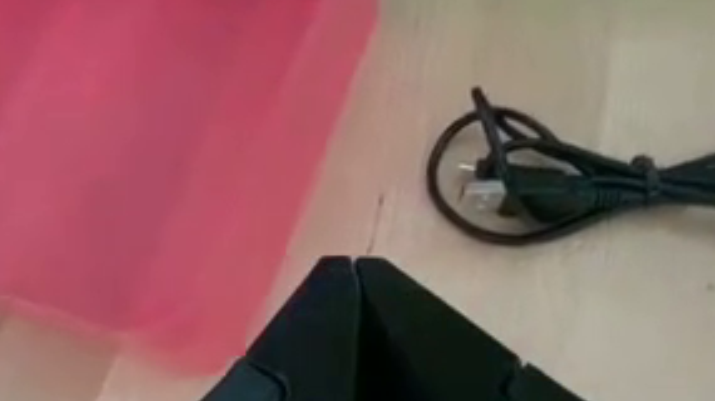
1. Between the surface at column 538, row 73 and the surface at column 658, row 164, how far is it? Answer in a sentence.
Going straight from the surface at column 658, row 164 to the surface at column 538, row 73 covers 5.2 centimeters.
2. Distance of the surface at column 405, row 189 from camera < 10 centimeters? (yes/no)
no
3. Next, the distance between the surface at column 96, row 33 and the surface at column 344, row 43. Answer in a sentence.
In the real scene, the surface at column 96, row 33 and the surface at column 344, row 43 are separated by 12.2 centimeters, point to point.
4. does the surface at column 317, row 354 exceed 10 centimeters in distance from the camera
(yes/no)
no
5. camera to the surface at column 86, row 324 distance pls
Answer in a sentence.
Along the camera's viewing axis, the surface at column 86, row 324 is 24.5 centimeters out.
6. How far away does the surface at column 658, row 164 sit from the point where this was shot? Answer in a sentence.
From where the picture was taken, the surface at column 658, row 164 is about 27.7 centimeters away.
